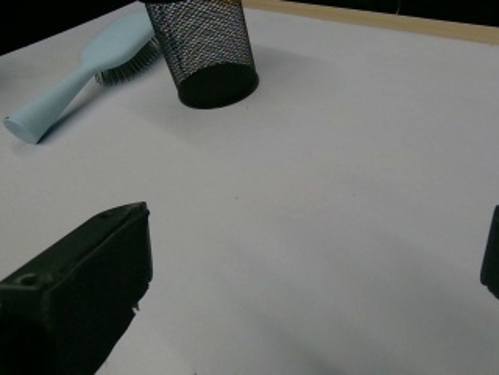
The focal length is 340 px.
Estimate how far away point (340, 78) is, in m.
0.33
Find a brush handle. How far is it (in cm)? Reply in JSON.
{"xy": [30, 121], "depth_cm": 31.0}
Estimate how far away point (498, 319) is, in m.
0.15
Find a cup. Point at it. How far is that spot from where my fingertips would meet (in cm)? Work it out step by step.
Where the fingertips would meet: pixel (308, 207), depth: about 11.2 cm
Cup: pixel (200, 30), depth: about 27.6 cm
Ahead = object depth - fingertip depth = 27.6 - 11.2 = 16.4 cm
Right of the fingertips: about -7.5 cm
Down from the fingertips: about -13.4 cm
Distance = sqrt(ahead^2 + right^2 + down^2) = sqrt(16.4^2 + (-7.5)^2 + (-13.4)^2) = 22.5 cm
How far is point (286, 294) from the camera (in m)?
0.18
